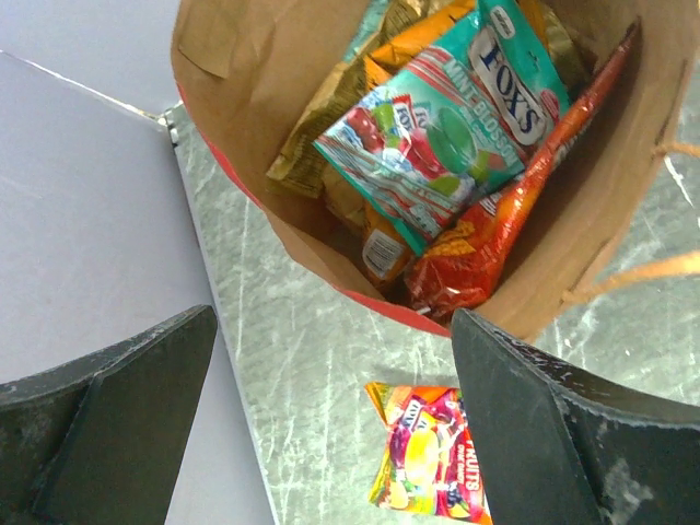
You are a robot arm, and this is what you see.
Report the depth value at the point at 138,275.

The depth is 49.2 cm.

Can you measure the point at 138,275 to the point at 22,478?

It's about 46.9 cm.

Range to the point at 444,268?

Its depth is about 30.2 cm.

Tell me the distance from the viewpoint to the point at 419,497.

It's 40.2 cm away.

